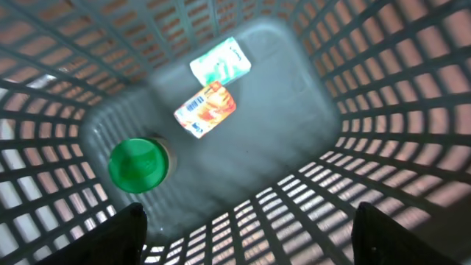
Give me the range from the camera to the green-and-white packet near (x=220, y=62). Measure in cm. Approx. 33.8 centimetres
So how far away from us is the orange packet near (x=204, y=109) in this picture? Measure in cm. Approx. 31.6 centimetres
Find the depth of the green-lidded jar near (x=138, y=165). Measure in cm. Approx. 27.6 centimetres
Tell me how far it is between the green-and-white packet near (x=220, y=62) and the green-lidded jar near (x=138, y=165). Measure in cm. Approx. 17.6 centimetres
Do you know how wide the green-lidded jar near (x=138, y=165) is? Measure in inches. Approx. 2.7 inches
